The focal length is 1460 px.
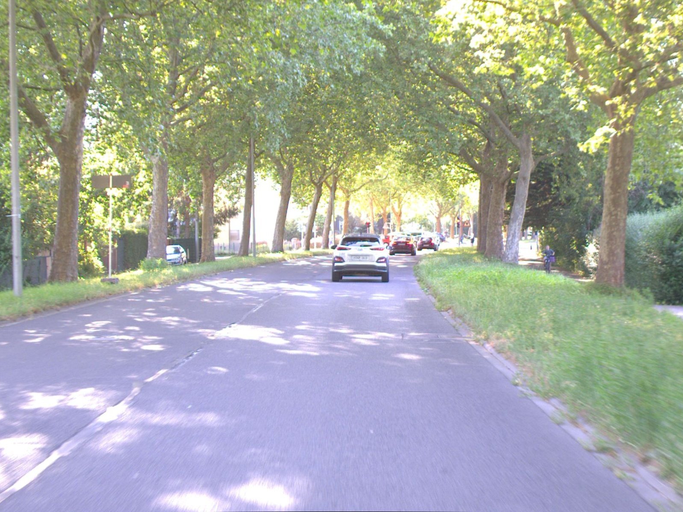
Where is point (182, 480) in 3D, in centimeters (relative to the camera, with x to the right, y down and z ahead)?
(-97, 136, 892)

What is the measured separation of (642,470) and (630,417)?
36.9 inches

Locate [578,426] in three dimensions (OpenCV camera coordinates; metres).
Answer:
(1.90, 1.35, 11.72)

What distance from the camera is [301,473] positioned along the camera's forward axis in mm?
9213

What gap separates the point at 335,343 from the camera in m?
19.7

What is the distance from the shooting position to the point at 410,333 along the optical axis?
21.8m

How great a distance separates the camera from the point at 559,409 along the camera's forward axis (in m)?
12.7

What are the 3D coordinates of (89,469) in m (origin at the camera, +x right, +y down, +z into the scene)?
(-1.61, 1.36, 9.33)

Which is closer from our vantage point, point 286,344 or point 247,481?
point 247,481

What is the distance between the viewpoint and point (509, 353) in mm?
18278

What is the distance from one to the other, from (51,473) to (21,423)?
238 cm

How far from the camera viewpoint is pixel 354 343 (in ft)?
64.9

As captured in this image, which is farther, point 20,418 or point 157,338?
point 157,338

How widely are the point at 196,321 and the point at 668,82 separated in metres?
14.4

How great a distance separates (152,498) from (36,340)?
11.6m

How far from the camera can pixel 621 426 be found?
10843 millimetres

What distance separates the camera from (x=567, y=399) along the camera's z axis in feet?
42.8

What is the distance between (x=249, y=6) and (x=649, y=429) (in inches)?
1208

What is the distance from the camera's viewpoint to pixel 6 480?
28.9 ft

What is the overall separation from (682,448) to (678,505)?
953mm

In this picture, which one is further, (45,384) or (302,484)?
(45,384)

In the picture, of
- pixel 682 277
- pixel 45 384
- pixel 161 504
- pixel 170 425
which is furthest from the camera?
pixel 682 277

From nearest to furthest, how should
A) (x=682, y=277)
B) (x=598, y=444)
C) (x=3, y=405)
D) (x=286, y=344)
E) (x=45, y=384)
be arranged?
(x=598, y=444), (x=3, y=405), (x=45, y=384), (x=286, y=344), (x=682, y=277)
